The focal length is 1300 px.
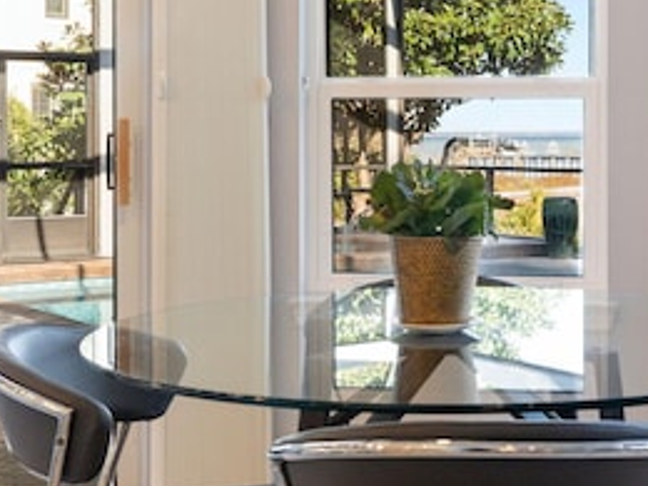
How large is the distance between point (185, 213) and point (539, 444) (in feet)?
8.23

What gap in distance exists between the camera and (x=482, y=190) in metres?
2.44

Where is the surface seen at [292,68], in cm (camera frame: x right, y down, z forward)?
(-9, -53, 398)

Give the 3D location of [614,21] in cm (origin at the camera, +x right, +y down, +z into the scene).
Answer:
(84, -65, 370)

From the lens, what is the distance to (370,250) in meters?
4.06

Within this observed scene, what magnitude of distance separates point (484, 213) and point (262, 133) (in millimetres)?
1616

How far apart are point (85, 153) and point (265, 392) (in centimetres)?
219

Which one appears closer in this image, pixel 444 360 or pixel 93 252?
pixel 444 360

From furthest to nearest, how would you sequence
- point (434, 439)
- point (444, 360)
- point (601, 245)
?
point (601, 245) > point (444, 360) > point (434, 439)

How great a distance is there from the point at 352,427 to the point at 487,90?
8.00 ft

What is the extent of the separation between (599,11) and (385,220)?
1.59 meters

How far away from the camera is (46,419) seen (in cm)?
212

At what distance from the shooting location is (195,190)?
12.8ft

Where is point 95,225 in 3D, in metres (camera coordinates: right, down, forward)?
(-0.67, -0.05, 4.00)

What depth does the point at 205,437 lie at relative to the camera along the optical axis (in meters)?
3.96

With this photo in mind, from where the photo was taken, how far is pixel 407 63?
3985mm

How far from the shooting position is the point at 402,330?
2474 mm

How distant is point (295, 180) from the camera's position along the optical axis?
4.01 m

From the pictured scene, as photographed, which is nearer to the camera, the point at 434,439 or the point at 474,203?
the point at 434,439

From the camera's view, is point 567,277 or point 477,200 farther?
point 567,277

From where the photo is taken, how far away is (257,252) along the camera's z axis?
396cm

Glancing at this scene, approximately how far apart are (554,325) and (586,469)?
105cm

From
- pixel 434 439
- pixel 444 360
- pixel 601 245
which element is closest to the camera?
pixel 434 439
